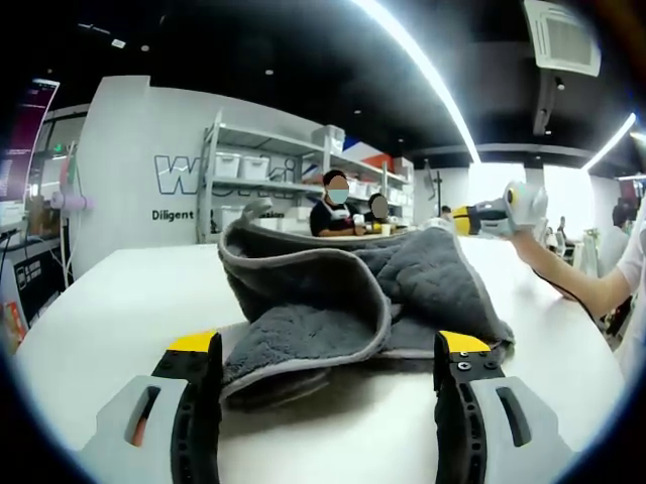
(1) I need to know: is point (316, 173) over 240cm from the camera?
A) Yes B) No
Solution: A) Yes
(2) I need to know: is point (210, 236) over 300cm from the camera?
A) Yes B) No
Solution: B) No
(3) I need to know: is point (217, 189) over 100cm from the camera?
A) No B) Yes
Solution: B) Yes
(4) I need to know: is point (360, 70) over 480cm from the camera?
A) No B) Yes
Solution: A) No
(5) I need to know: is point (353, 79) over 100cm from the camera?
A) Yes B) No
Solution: A) Yes
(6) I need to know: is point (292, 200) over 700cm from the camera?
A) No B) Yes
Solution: A) No
